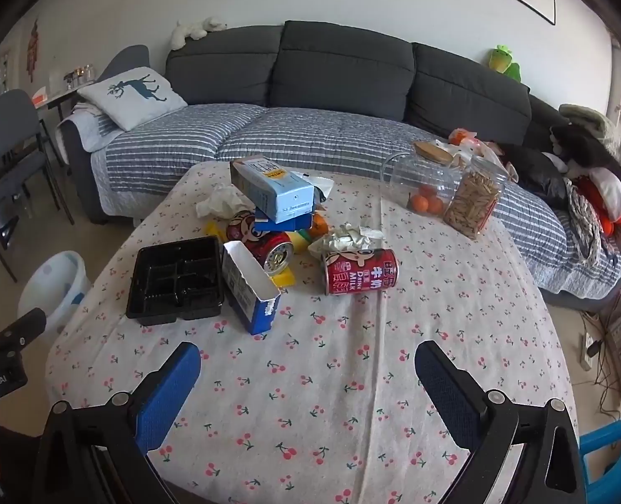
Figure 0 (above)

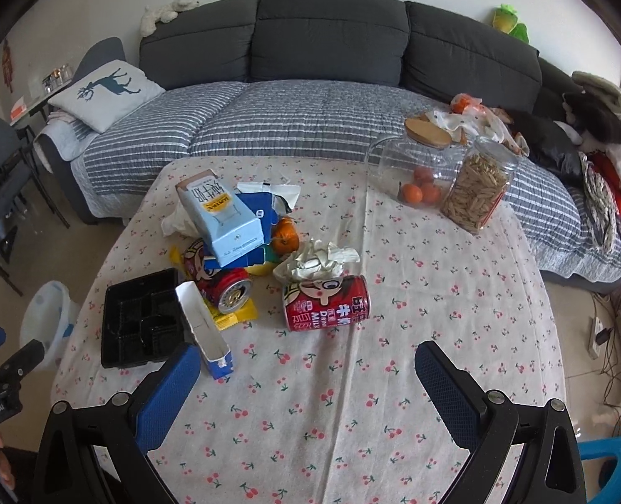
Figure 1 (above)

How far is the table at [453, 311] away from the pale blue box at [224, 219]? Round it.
0.29 meters
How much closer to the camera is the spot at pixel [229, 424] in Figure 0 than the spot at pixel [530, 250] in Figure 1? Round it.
0.20 meters
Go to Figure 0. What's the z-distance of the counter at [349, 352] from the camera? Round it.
0.25 meters
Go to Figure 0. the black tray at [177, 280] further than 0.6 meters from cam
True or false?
false
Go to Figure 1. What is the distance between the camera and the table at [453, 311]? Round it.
0.29 meters
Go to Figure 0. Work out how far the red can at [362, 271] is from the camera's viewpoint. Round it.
0.28 meters
